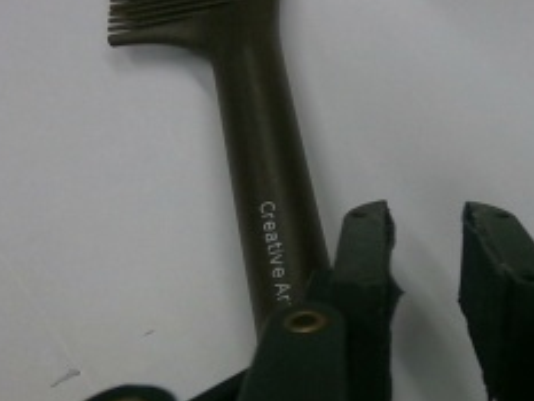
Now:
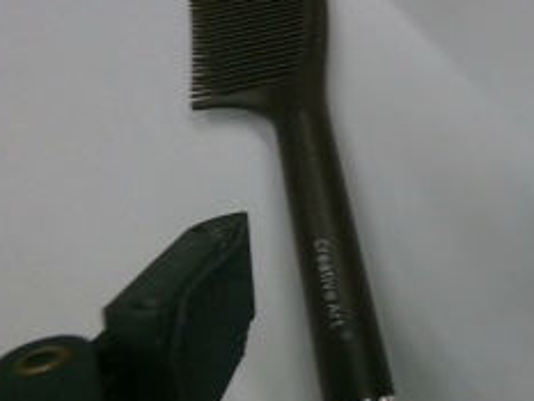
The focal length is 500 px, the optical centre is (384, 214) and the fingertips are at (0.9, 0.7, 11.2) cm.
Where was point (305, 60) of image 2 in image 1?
out of view
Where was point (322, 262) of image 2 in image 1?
[268, 231]
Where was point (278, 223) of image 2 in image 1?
[217, 184]
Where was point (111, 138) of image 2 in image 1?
[4, 79]
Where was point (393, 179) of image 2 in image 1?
[359, 135]
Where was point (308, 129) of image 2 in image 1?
[254, 69]
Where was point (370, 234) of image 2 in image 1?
[332, 201]
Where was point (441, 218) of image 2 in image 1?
[416, 181]
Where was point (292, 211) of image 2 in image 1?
[232, 169]
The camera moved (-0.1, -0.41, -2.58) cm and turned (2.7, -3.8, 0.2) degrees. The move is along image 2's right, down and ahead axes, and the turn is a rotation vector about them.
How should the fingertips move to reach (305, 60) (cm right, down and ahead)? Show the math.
Match in image 1: out of view, so can't triangulate
Depth by eye ≈ 17.0 cm
Right of the camera = (x - centre x) · depth / focal length = (305 - 384) · 17.0 / 500 = -2.7 cm
Down from the camera = (y - centre y) · depth / focal length = (60 - 214) · 17.0 / 500 = -5.2 cm
Offset = (right, down, depth) - fingertips = (-2.7, -5.2, 17.0) - (0.9, 0.7, 11.2) = (-3.6, -5.9, 5.8) cm
Would closing now pinch that exact spot? no
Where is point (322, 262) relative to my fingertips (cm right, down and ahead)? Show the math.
Match in image 1: (268, 231)
Lens distortion: small
Without the rotation = (268, 231) rotated by (-2.7, 3.8, -0.2) degrees = (302, 255)
Disparity in x = 302 - 322 = -20 px
Pixels from centre = 302 - 384 = -82 px
Depth = (focal length · move right - pixels from centre · move ahead) / disparity = (500 · (-0.1) - (-82) · (-2.58)) / (-20) = (-50 - 211.56) / (-20) = -261.56 / (-20) = 13.1 cm
Right of the camera = (x - centre x) · depth / focal length = (322 - 384) · 13.1 / 500 = -1.6 cm
Down from the camera = (y - centre y) · depth / focal length = (262 - 214) · 13.1 / 500 = 1.3 cm
Offset = (right, down, depth) - fingertips = (-1.6, 1.3, 13.1) - (0.9, 0.7, 11.2) = (-2.5, 0.6, 1.9) cm
Would closing now pinch that exact spot? no
